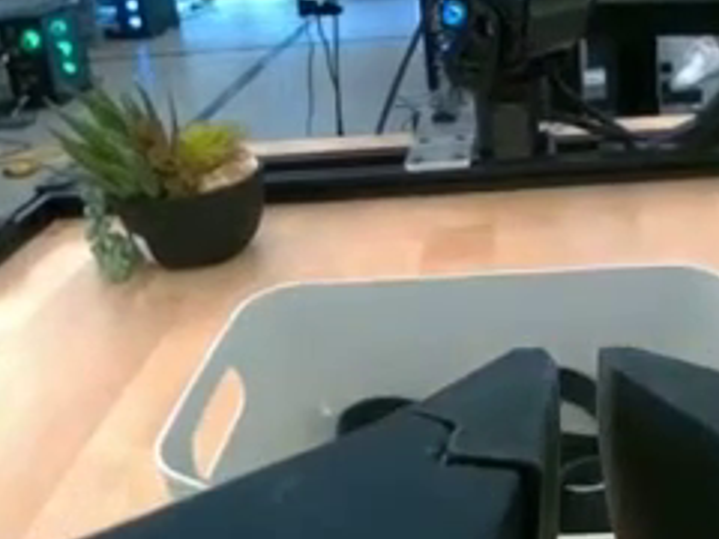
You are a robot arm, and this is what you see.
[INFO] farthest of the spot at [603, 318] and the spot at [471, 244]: The spot at [471, 244]
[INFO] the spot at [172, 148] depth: 63.9 centimetres
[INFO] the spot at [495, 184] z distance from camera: 72.9 centimetres
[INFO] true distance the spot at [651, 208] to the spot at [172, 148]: 32.5 centimetres
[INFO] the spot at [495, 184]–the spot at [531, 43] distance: 11.1 centimetres
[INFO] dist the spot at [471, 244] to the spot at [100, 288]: 24.2 centimetres
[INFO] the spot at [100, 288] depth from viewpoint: 65.2 centimetres
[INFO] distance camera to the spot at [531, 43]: 68.0 centimetres
